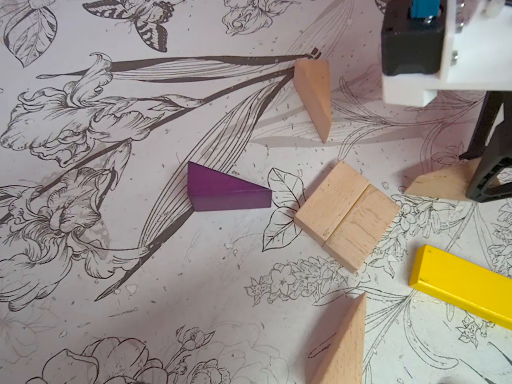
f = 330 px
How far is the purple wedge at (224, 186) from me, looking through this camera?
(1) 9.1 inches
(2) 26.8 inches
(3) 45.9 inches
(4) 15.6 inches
1
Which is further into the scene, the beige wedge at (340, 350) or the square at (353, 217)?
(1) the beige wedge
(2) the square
2
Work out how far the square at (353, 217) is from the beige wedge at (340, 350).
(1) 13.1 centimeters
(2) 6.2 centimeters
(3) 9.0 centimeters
3
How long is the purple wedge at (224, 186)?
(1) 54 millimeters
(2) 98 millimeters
1
